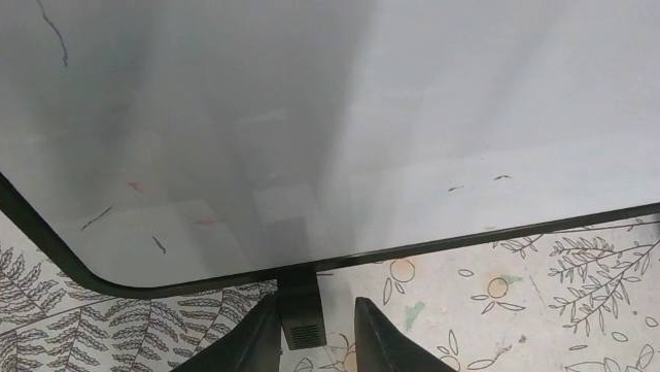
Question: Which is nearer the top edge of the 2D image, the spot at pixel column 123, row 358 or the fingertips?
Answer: The fingertips.

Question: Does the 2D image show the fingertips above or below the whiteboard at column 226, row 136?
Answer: Below.

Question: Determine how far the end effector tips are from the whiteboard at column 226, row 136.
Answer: 76 millimeters.

